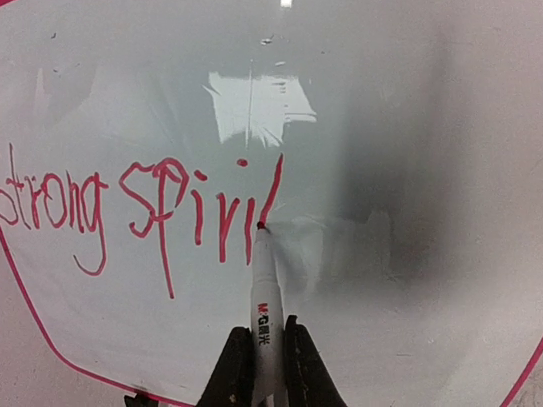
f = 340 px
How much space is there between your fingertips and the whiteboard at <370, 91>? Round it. 4 inches
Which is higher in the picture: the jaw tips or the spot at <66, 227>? the spot at <66, 227>
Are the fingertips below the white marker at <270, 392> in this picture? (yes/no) no
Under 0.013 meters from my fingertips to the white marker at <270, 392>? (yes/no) no
